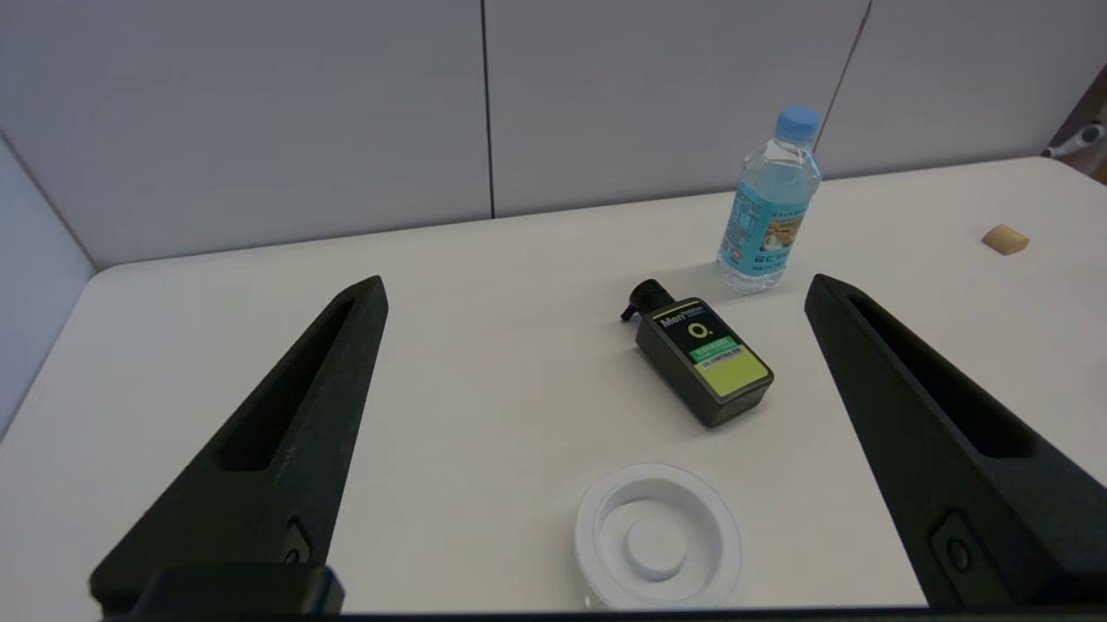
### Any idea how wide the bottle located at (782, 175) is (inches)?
2.4

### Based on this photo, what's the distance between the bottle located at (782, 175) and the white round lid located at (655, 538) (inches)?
12.1

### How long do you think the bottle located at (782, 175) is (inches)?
6.9

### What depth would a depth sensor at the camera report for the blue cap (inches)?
17.4

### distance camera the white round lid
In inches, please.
13.8

